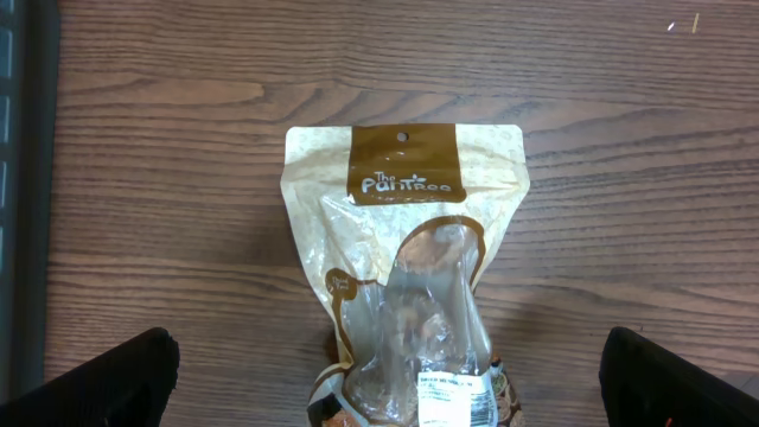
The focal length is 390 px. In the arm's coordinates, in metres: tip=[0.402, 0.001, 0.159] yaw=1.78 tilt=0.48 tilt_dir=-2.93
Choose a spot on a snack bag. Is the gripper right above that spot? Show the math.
Snack bag: at (404, 193)
Where the gripper would land: (378, 275)
Error right in the image ≈ 0.015 m
Error up in the image ≈ 0.049 m
Image right, in the arm's axes = (cos(yaw), sin(yaw)) = (cos(1.78), sin(1.78)) = (-0.208, 0.978)
Image up, in the arm's axes = (-sin(yaw), cos(yaw)) = (-0.978, -0.208)
Move = error right × image right + error up × image up = 0.015 × (-0.208, 0.978) + 0.049 × (-0.978, -0.208) = (-0.051, 0.004) m
New position = tip + move = (0.402, 0.001) + (-0.051, 0.004) = (0.351, 0.005) m
Length of the move = √((-0.051)² + 0.004²) = 0.051 m
Lined up (within 0.02 m)? 0.051 ≥ 0.02, so no
